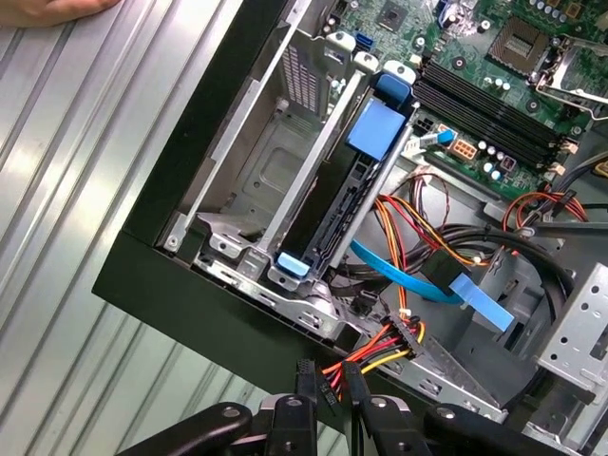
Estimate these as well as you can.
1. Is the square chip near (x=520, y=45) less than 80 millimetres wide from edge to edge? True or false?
True
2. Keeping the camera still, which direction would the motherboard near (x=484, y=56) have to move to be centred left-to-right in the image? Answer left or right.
left
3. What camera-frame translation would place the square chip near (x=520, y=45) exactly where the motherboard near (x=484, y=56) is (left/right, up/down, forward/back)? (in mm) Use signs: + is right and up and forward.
-30, -9, 2
